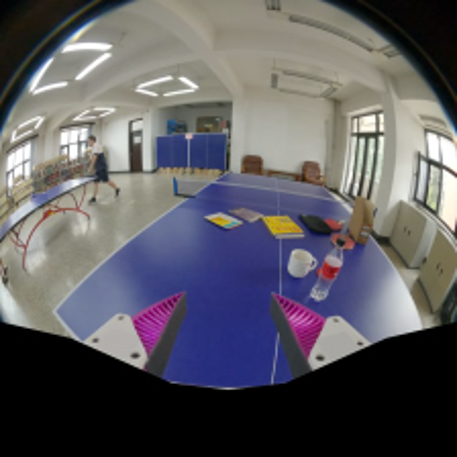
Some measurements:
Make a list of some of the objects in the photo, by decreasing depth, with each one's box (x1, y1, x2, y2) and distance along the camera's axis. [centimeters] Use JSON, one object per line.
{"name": "blue folding partition", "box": [157, 133, 226, 169], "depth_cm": 619.7}
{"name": "brown armchair", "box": [241, 155, 263, 175], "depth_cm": 590.7}
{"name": "brown armchair", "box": [302, 161, 326, 186], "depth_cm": 572.2}
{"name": "grey book", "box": [229, 208, 263, 222], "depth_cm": 122.3}
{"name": "yellow book", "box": [204, 212, 243, 229], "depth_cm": 113.4}
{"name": "red table tennis paddle", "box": [324, 218, 343, 231], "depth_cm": 113.3}
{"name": "black pouch", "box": [300, 214, 333, 235], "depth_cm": 112.0}
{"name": "yellow book", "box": [263, 216, 304, 239], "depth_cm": 104.6}
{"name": "brown cardboard box", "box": [349, 196, 373, 245], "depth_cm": 90.3}
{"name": "red table tennis paddle", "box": [331, 233, 355, 251], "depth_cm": 89.7}
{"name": "white mug", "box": [288, 249, 316, 277], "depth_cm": 62.6}
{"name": "clear plastic bottle", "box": [310, 239, 345, 302], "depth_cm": 48.4}

